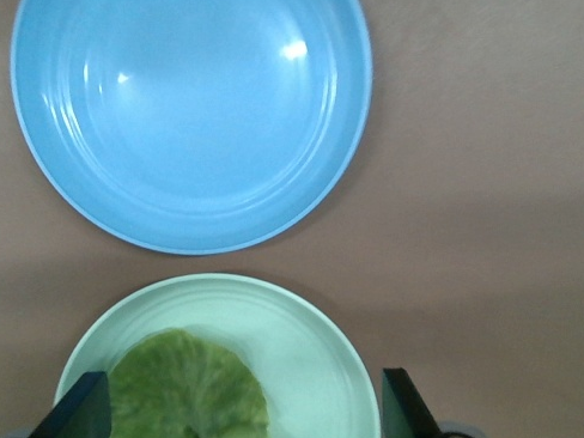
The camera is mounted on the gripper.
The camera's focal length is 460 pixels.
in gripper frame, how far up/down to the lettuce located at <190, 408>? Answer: Down by 0.080 m.
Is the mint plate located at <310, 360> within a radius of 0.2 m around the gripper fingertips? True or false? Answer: True.
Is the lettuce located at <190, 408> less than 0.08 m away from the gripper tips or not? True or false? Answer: False.
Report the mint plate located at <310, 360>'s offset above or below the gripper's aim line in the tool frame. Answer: Down by 0.051 m.
